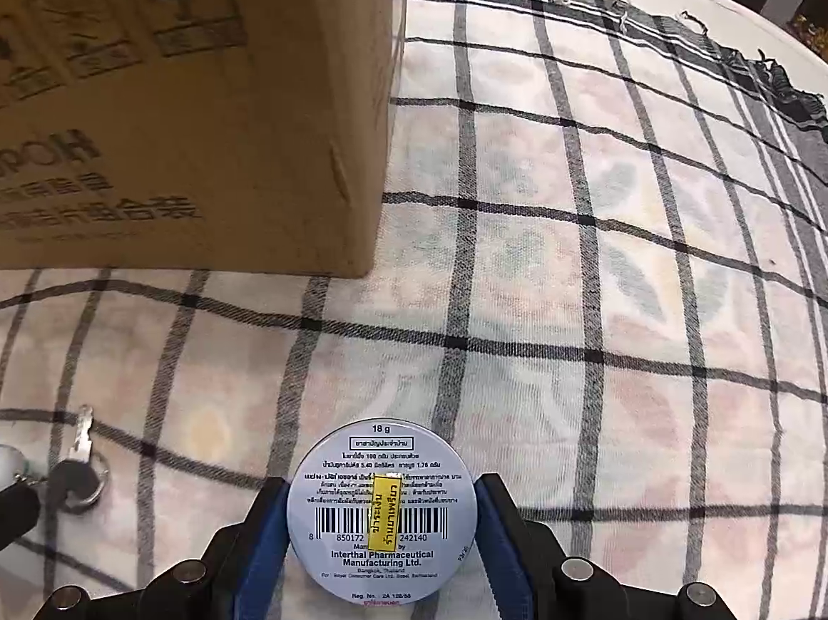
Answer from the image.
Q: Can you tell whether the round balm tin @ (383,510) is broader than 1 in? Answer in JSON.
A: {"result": true}
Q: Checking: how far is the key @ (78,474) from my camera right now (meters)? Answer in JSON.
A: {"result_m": 0.141}
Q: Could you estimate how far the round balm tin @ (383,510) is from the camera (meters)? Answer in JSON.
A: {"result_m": 0.105}
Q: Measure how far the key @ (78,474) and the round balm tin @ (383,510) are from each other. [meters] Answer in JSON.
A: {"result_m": 0.125}
